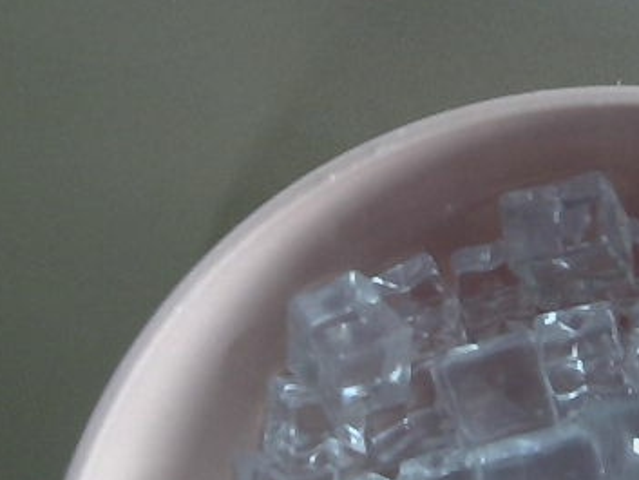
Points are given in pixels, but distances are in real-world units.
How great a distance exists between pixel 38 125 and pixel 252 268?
14.8 cm

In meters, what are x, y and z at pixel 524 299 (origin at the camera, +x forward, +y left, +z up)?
(0.191, -0.047, -0.014)

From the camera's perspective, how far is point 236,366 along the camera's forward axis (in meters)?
0.18

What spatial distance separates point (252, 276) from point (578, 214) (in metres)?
0.07

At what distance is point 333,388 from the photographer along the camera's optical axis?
193mm

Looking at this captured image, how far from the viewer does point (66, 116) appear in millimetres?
278

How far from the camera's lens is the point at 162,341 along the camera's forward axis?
155 mm

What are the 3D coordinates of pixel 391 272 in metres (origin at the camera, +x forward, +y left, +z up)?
(0.196, -0.017, -0.008)

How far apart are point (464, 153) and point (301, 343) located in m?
0.06

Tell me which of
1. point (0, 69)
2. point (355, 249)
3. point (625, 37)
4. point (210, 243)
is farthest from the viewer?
point (0, 69)

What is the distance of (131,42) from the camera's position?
276mm

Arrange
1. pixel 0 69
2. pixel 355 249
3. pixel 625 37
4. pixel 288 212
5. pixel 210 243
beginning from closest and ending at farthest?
1. pixel 288 212
2. pixel 355 249
3. pixel 625 37
4. pixel 210 243
5. pixel 0 69

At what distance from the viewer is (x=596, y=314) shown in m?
0.18

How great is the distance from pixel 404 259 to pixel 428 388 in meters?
0.03

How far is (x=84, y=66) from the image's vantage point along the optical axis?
0.28 metres

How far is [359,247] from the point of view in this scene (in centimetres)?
18.2

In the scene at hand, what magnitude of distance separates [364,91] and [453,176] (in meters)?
0.10

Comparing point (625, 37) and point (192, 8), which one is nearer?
point (625, 37)

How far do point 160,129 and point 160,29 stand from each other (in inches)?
1.28

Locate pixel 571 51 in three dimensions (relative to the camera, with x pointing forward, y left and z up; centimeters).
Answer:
(24.4, -7.6, 5.7)

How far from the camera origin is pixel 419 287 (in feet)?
0.64

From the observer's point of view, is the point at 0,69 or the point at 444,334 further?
the point at 0,69

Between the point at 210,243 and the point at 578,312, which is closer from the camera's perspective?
the point at 578,312
